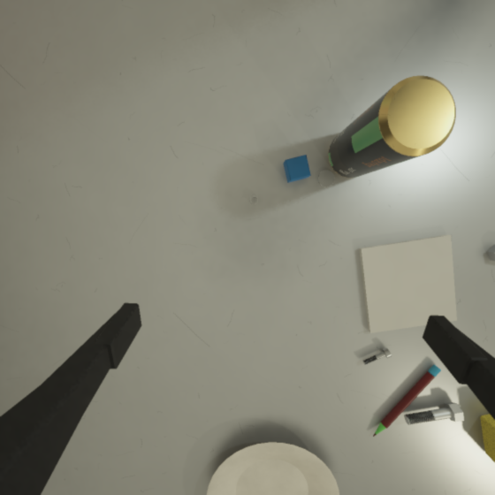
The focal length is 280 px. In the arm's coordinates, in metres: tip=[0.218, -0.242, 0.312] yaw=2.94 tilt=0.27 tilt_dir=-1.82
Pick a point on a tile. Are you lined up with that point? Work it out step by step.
Tile: pixel (407, 283)
Going straight down, the gripper lands at: (258, 245)
Error right in the picture ≈ 0.177 m
Error up in the picture ≈ -0.036 m
Picture right, in the arm's axes = (cos(yaw), sin(yaw)) = (cos(2.94), sin(2.94)) = (-0.980, 0.200)
Picture up, in the arm's axes = (-sin(yaw), cos(yaw)) = (-0.200, -0.980)
Move = error right × picture right + error up × picture up = 0.177 × (-0.980, 0.200) + (-0.036) × (-0.200, -0.980) = (-0.166, 0.071) m
Goal = tip + move = (0.218, -0.242) + (-0.166, 0.071) = (0.052, -0.171) m
Length of the move = √((-0.166)² + 0.071²) = 0.181 m
Lined up (within 0.02 m)? 0.181 ≥ 0.02, so no
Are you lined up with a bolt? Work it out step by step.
Bolt: pixel (378, 356)
Going straight down, the gripper lands at: (258, 245)
Error right in the picture ≈ 0.151 m
Error up in the picture ≈ -0.128 m
Picture right, in the arm's axes = (cos(yaw), sin(yaw)) = (cos(2.94), sin(2.94)) = (-0.980, 0.200)
Picture up, in the arm's axes = (-sin(yaw), cos(yaw)) = (-0.200, -0.980)
Move = error right × picture right + error up × picture up = 0.151 × (-0.980, 0.200) + (-0.128) × (-0.200, -0.980) = (-0.122, 0.156) m
Goal = tip + move = (0.218, -0.242) + (-0.122, 0.156) = (0.096, -0.086) m
Length of the move = √((-0.122)² + 0.156²) = 0.198 m
Lined up (within 0.02 m)? 0.198 ≥ 0.02, so no
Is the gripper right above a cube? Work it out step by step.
Cube: pixel (296, 168)
Going straight down, the gripper lands at: (258, 245)
Error right in the picture ≈ 0.035 m
Error up in the picture ≈ 0.088 m
Picture right, in the arm's axes = (cos(yaw), sin(yaw)) = (cos(2.94), sin(2.94)) = (-0.980, 0.200)
Picture up, in the arm's axes = (-sin(yaw), cos(yaw)) = (-0.200, -0.980)
Move = error right × picture right + error up × picture up = 0.035 × (-0.980, 0.200) + 0.088 × (-0.200, -0.980) = (-0.052, -0.079) m
Goal = tip + move = (0.218, -0.242) + (-0.052, -0.079) = (0.166, -0.321) m
Length of the move = √((-0.052)² + (-0.079)²) = 0.095 m
Lined up (within 0.02 m)? 0.095 ≥ 0.02, so no
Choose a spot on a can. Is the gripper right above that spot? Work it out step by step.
Can: pixel (395, 128)
Going straight down, the gripper lands at: (258, 245)
Error right in the picture ≈ 0.084 m
Error up in the picture ≈ 0.099 m
Picture right, in the arm's axes = (cos(yaw), sin(yaw)) = (cos(2.94), sin(2.94)) = (-0.980, 0.200)
Picture up, in the arm's axes = (-sin(yaw), cos(yaw)) = (-0.200, -0.980)
Move = error right × picture right + error up × picture up = 0.084 × (-0.980, 0.200) + 0.099 × (-0.200, -0.980) = (-0.102, -0.080) m
Goal = tip + move = (0.218, -0.242) + (-0.102, -0.080) = (0.116, -0.322) m
Length of the move = √((-0.102)² + (-0.080)²) = 0.130 m
Lined up (within 0.02 m)? 0.130 ≥ 0.02, so no
